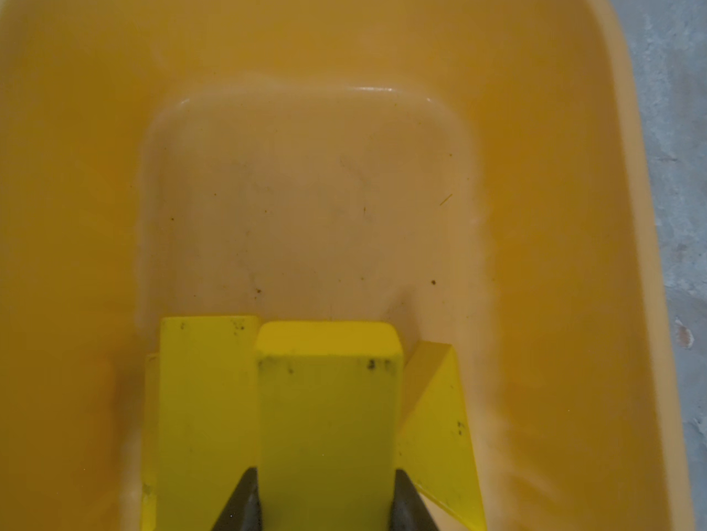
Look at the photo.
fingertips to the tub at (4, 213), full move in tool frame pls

It needs 77 mm to the left, 60 mm up and 22 mm forward.

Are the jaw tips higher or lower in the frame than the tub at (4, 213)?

In the frame, the jaw tips appear lower than the tub at (4, 213).

